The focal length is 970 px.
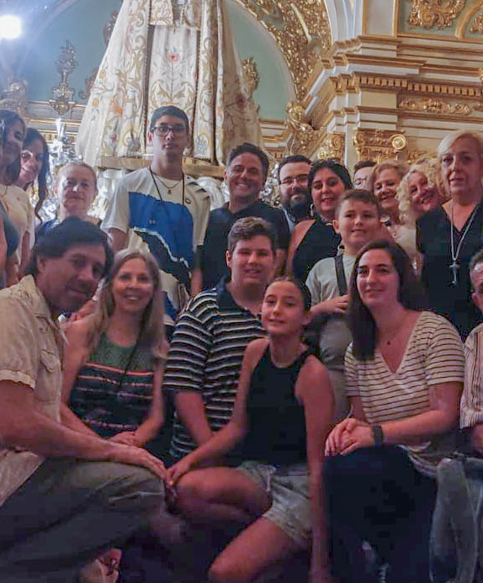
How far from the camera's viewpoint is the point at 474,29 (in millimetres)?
12164

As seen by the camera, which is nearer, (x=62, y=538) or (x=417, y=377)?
(x=62, y=538)

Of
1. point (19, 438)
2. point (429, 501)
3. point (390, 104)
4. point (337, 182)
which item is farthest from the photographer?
point (390, 104)

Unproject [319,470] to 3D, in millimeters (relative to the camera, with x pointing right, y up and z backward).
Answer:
(255, -587, -3187)

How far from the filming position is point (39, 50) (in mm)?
14154

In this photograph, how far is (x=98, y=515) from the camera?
2543 millimetres

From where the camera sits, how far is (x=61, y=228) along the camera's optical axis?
103 inches

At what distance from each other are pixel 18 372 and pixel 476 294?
56.8 inches

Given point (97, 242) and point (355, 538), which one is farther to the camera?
point (355, 538)

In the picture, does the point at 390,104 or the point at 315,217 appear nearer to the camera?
the point at 315,217

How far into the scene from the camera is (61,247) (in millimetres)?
2601

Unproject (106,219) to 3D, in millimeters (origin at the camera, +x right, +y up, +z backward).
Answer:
(-619, 332, -4412)

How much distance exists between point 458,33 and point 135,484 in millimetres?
10576

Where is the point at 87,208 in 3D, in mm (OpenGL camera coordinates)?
(-790, 426, -4923)

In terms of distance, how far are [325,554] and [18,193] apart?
2.06 m

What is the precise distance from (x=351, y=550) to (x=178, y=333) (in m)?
0.98

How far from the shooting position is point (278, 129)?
47.2ft

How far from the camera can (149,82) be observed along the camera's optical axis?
22.8 feet

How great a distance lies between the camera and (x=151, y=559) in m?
3.42

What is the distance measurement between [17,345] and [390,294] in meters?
1.37

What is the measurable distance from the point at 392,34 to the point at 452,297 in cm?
879

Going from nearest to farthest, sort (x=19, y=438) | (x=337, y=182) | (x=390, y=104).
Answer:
(x=19, y=438) < (x=337, y=182) < (x=390, y=104)

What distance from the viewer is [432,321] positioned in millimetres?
3240
